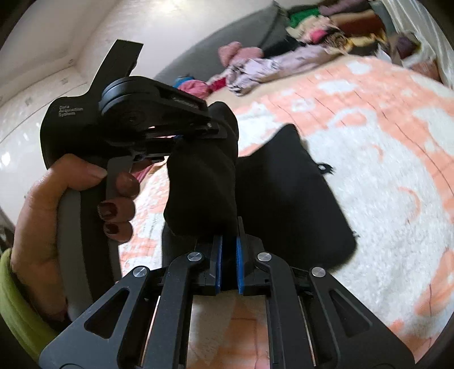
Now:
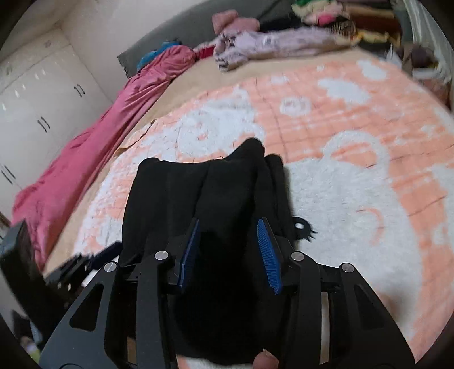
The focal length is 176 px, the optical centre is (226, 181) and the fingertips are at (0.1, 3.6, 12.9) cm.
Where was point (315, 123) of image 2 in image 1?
[319, 111]
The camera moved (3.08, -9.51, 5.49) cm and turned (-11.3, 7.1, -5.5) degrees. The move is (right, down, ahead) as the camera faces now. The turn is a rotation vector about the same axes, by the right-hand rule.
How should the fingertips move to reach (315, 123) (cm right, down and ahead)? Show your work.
Same point in image 1: (319, 111)
Lens distortion: too large to triangulate
Depth by eye ≈ 23.8 cm
Right of the camera ≈ 13.9 cm
Down from the camera ≈ -9.0 cm
Offset = (right, down, depth) − fingertips = (13.9, -9.0, 23.8) − (0.1, 3.6, 12.9) = (13.8, -12.6, 10.9) cm
Is that point where the fingertips would close? no
